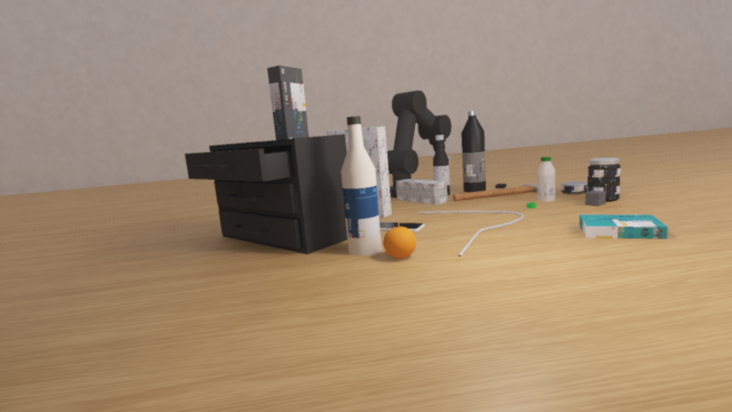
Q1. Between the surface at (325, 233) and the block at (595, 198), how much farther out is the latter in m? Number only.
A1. 0.193

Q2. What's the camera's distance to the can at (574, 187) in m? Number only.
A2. 1.343

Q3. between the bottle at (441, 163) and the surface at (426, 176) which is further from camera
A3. surface at (426, 176)

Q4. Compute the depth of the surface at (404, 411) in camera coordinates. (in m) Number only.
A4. 0.383

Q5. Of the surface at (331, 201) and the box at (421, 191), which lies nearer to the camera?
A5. surface at (331, 201)

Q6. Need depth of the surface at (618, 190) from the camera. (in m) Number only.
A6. 1.193

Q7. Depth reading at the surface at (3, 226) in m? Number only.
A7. 1.697

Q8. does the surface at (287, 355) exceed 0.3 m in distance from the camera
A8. Yes.

